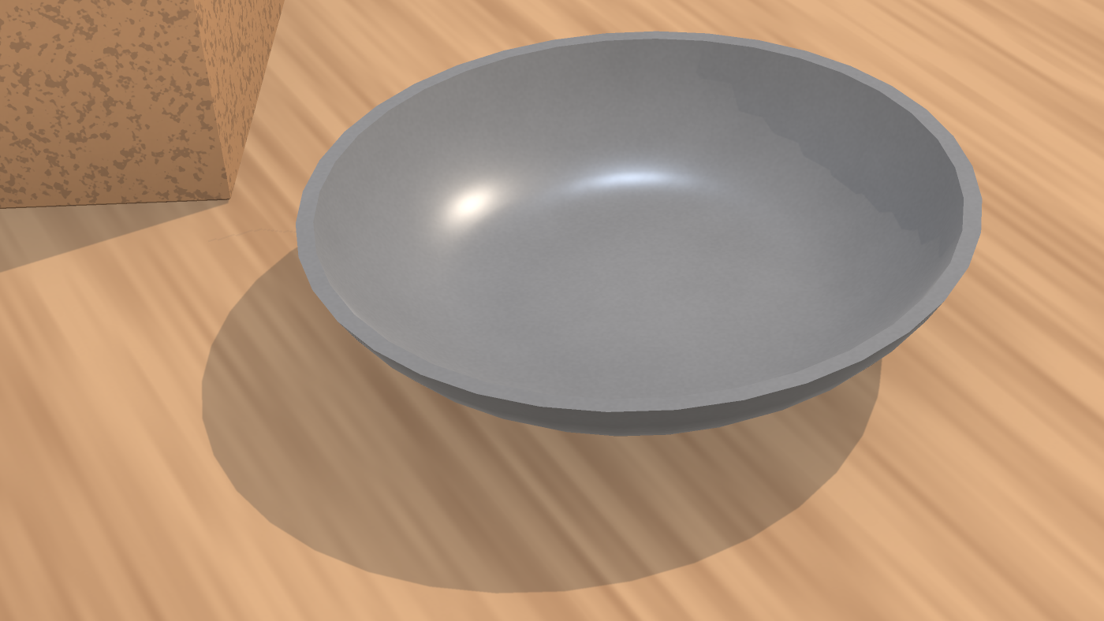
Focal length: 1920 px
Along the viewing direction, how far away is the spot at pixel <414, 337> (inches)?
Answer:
12.7 inches.
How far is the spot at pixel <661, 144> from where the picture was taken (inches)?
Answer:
14.5 inches or so.
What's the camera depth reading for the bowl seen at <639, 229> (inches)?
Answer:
I'd estimate 14.0 inches.
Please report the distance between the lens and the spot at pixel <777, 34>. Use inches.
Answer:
That's 16.6 inches.
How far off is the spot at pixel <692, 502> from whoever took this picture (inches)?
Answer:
About 11.9 inches from the camera.
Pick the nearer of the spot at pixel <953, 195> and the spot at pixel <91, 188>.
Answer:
The spot at pixel <953, 195> is closest.
